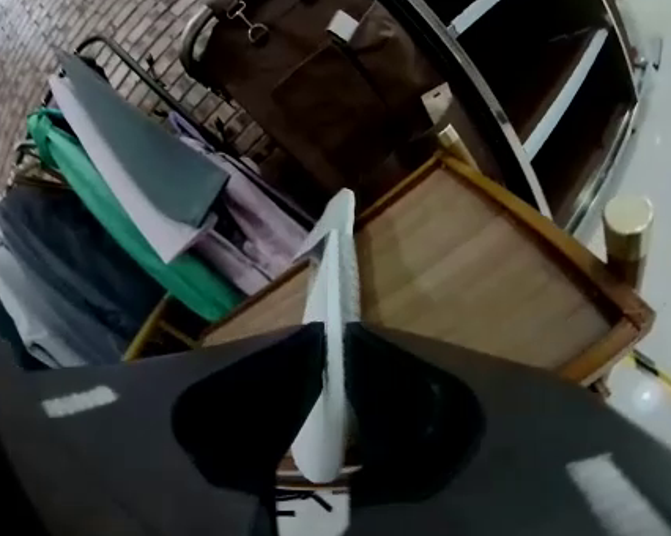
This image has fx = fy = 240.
1. what is distance of the spot at <441, 101> to the camera
Give it in cm. Return JSON.
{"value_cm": 30.0}
2. Tell me how far into the scene the spot at <451, 92> sits, measured from the camera. Give it in cm. Return JSON.
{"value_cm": 29.4}
3. If I drew a straight line from the spot at <208, 183> to the spot at <441, 101>, how long would it be in cm? Return JSON.
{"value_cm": 40.5}
4. By what amount is the spot at <147, 271> deeper than the spot at <208, 183> in cm? Return JSON.
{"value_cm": 10.5}
5. What's the distance from my viewpoint to the spot at <229, 278> in cm? Return JSON.
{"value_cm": 47.0}
6. Tell me how far into the scene the spot at <246, 35> sits, measured from the camera. Give it in cm. Return JSON.
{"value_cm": 23.3}
